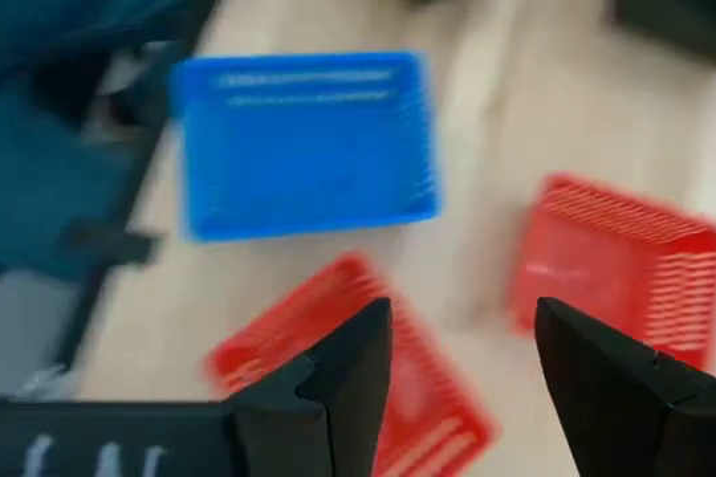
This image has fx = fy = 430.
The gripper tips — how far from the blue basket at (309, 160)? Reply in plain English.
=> The blue basket at (309, 160) is located 248 millimetres from the end effector's fingertips.
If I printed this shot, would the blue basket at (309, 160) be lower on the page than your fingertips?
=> No.
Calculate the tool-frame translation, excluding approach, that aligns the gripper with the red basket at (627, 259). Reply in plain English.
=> Aligning the claw with the red basket at (627, 259) in gripper coordinates takes 162 millimetres to the right and 84 millimetres down.
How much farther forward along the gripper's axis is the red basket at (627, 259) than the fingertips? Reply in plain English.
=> Along the gripper's pointing direction, the red basket at (627, 259) lies ahead of the fingertips by 239 millimetres.
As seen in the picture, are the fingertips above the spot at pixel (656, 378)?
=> Yes.
